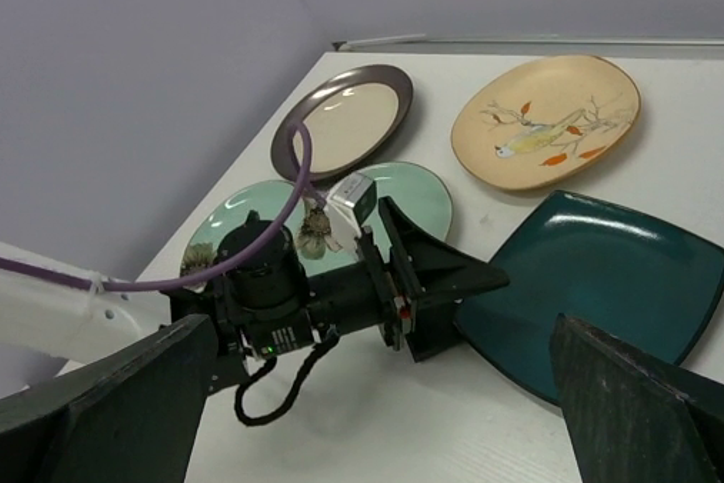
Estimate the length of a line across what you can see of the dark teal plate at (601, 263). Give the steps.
Physical size ~ 18.2 cm
Edge pixels: (507, 241), (683, 358)
Size in pixels = sqrt((683 - 507)**2 + (358 - 241)**2) = 211 px
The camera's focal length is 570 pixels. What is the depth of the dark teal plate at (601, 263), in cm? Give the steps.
Depth = focal length * physical size / size in pixels = 570 * 18.2 / 211 = 49.2 cm
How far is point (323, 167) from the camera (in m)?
0.748
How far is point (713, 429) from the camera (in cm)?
7.5
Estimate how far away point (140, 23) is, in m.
0.775
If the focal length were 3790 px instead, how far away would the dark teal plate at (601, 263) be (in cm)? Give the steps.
Depth = focal length * physical size / size in pixels = 3790 * 18.2 / 211 = 326.9 cm
